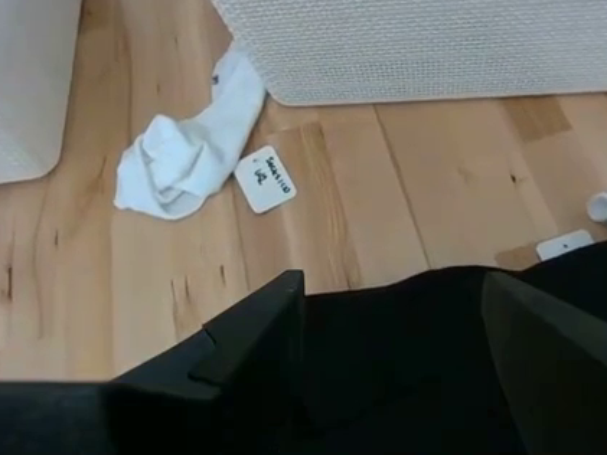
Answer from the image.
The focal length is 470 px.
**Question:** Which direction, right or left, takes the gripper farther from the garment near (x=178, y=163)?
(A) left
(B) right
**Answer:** B

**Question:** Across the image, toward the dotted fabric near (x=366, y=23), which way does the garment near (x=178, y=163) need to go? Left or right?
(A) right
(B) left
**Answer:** A

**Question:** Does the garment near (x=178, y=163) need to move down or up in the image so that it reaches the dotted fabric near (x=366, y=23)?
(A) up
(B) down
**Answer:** A

